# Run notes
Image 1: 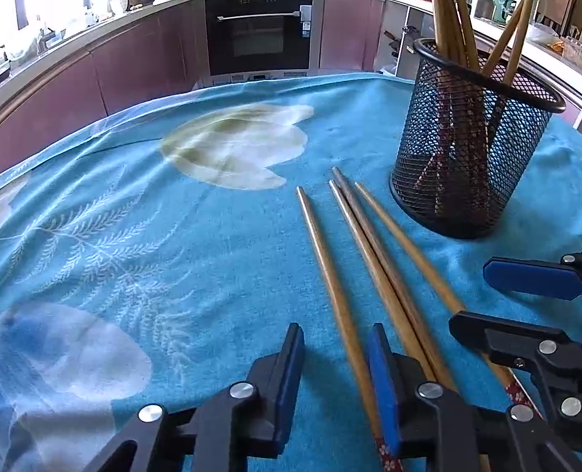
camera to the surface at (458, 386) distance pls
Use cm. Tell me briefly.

10.6 cm or so.

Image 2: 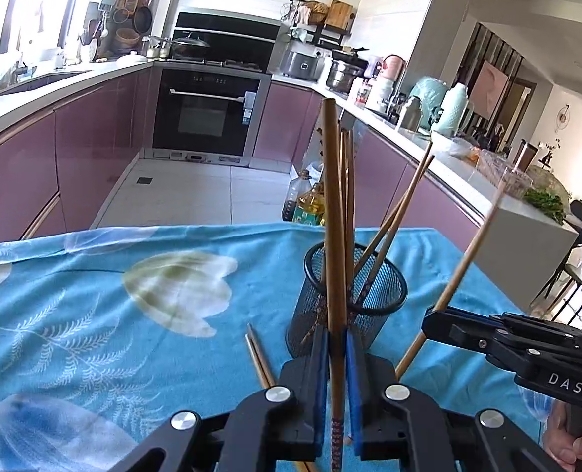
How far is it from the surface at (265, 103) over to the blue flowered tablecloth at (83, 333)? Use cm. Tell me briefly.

Straight line: 220.7 cm.

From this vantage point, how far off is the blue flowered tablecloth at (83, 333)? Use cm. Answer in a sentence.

It's about 22.7 cm away.

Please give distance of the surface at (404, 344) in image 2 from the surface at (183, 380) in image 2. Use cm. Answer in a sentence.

It's about 23.5 cm.

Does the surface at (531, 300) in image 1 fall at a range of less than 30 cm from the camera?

yes

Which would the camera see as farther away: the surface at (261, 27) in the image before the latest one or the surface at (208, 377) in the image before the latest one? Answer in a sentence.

That would be the surface at (261, 27) in the image before the latest one.

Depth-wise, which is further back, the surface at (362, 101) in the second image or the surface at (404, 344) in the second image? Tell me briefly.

Looks like the surface at (362, 101) in the second image.

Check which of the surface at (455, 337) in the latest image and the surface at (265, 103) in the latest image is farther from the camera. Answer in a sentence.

The surface at (265, 103) in the latest image is further.

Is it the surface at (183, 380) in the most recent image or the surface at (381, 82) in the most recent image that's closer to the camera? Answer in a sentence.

The closer one is the surface at (183, 380) in the most recent image.

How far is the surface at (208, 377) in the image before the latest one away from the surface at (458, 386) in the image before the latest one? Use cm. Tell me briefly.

Estimated: 10.8 cm.

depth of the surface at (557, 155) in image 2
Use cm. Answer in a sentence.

I'd say 321.5 cm.

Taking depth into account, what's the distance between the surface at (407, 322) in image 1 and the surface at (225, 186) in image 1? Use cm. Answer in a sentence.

It's about 13.6 cm.

